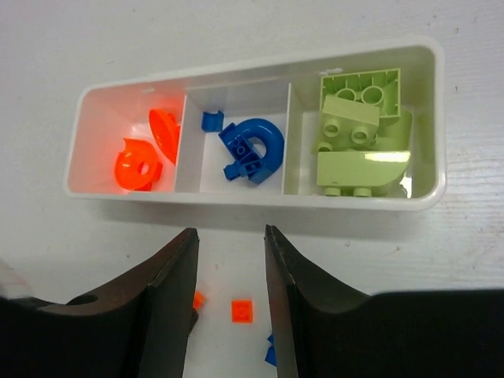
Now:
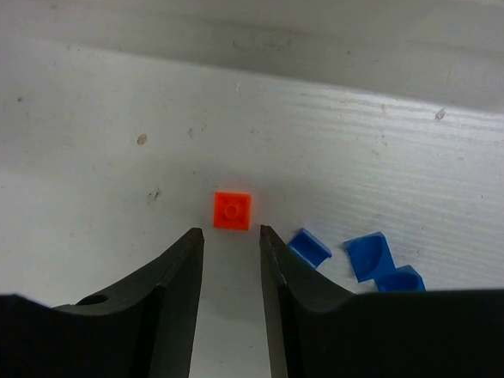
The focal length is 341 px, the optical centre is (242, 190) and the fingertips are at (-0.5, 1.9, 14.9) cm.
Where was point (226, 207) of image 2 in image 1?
[238, 309]
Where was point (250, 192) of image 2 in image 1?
[251, 299]
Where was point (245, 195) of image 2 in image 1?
[248, 301]
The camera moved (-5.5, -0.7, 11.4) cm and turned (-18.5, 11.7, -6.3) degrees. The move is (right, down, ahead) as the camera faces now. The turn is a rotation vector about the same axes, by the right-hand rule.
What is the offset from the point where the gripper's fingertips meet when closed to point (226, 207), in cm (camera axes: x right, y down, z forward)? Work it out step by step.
Same point in image 1: (238, 309)
Lens distortion: small
Corrected for the turn = (238, 309) rotated by (18.5, -11.7, 6.3) degrees = (162, 191)
Parallax in x = 162 - 226 = -64 px
Pixels from centre = 162 - 242 = -80 px
Depth = (focal length * move right - pixels from centre * move ahead) / parallax = (341 * (-5.5) - (-80) * 11.4) / (-64) = (-1875.5 - (-912)) / (-64) = -963.5 / (-64) = 15.1 cm
Right of the camera = (x - centre x) * depth / focal length = (226 - 242) * 15.1 / 341 = -0.7 cm
Down from the camera = (y - centre y) * depth / focal length = (207 - 190) * 15.1 / 341 = 0.8 cm
From the fingertips = (right, down, depth) - fingertips = (-0.7, 0.8, 15.1) - (-0.5, 1.9, 14.9) = (-0.2, -1.1, 0.2) cm
Between the fingers? maybe
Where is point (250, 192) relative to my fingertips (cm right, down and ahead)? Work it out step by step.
Same point in image 1: (251, 299)
Lens distortion: small
Corrected for the turn = (251, 299) rotated by (18.5, -11.7, 6.3) degrees = (176, 183)
Parallax in x = 176 - 250 = -74 px
Pixels from centre = 176 - 242 = -66 px
Depth = (focal length * move right - pixels from centre * move ahead) / parallax = (341 * (-5.5) - (-66) * 11.4) / (-74) = (-1875.5 - (-752.4)) / (-74) = -1123.1 / (-74) = 15.2 cm
Right of the camera = (x - centre x) * depth / focal length = (250 - 242) * 15.2 / 341 = 0.4 cm
Down from the camera = (y - centre y) * depth / focal length = (192 - 190) * 15.2 / 341 = 0.1 cm
From the fingertips = (right, down, depth) - fingertips = (0.4, 0.1, 15.2) - (-0.5, 1.9, 14.9) = (0.9, -1.8, 0.3) cm
Between the fingers? no
